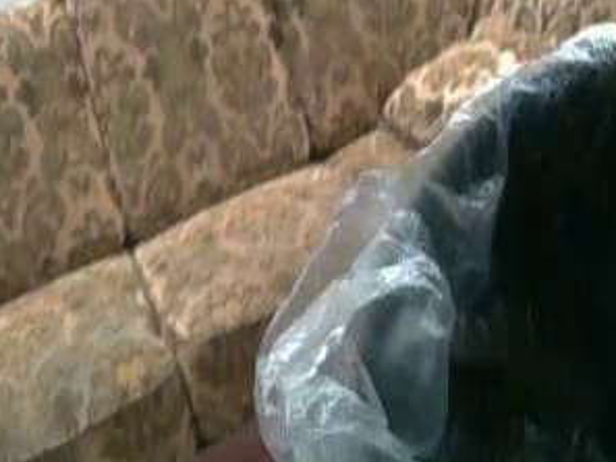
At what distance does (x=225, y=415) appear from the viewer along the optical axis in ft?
4.25

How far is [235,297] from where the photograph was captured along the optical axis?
1.34 m

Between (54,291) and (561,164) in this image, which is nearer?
(561,164)

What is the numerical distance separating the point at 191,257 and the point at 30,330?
37.6cm

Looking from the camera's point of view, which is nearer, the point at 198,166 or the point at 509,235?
the point at 509,235

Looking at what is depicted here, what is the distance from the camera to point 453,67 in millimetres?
1790

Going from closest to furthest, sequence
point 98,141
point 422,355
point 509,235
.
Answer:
point 422,355 < point 509,235 < point 98,141

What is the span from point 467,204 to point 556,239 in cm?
5.2

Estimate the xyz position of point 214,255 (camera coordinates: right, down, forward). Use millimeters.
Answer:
(-212, 42, 1517)

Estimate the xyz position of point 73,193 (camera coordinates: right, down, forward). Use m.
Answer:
(-0.607, -0.073, 1.734)

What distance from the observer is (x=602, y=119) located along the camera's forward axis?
0.23m

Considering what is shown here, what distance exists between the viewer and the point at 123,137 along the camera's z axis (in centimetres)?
178.1

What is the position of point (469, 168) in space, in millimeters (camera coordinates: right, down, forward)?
(50, -14, 210)

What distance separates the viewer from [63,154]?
1728 millimetres

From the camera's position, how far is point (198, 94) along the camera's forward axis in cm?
183.5

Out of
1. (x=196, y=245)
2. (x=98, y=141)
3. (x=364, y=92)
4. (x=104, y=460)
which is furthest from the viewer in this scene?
(x=364, y=92)

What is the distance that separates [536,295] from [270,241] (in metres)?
1.27

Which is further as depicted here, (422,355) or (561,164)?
(561,164)

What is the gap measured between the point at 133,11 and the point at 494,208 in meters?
1.71

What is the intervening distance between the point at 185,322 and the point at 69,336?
268 millimetres

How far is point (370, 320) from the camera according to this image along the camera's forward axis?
0.17m

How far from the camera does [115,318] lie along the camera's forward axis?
1429 mm

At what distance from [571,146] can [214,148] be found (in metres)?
1.66
